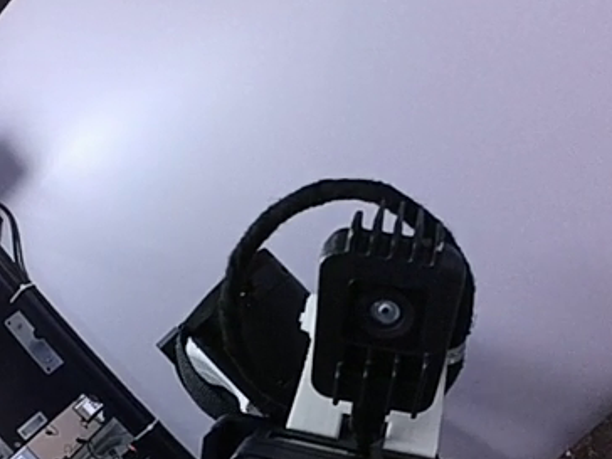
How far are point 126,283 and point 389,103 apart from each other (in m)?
0.39

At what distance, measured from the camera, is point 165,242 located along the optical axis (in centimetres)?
69.3

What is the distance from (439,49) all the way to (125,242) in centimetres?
44.8

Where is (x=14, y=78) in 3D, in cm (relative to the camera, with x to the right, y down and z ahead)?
(-38.9, -21.2, 69.4)

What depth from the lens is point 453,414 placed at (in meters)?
0.67

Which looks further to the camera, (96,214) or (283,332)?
(96,214)

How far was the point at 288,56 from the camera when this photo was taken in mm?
658

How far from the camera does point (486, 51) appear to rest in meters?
0.63

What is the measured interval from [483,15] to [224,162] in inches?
13.98

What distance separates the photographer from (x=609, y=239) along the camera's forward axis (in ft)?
2.08

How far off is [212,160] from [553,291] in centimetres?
43.6

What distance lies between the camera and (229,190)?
67.9 centimetres

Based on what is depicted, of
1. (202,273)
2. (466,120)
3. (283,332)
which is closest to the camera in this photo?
(283,332)

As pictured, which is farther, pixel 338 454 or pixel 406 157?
pixel 406 157

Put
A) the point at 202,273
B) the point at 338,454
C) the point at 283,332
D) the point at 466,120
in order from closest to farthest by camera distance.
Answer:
the point at 338,454 < the point at 283,332 < the point at 466,120 < the point at 202,273

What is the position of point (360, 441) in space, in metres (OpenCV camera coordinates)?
(0.018, 0.068, 0.176)

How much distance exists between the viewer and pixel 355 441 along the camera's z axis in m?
0.18

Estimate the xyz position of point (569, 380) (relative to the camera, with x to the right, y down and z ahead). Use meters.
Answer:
(0.330, 0.180, 0.649)

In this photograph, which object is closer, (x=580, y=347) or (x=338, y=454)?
(x=338, y=454)

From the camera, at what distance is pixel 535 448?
0.66m

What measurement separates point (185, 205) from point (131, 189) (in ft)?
0.24

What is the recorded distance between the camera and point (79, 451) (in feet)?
2.85

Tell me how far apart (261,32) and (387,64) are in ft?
0.50
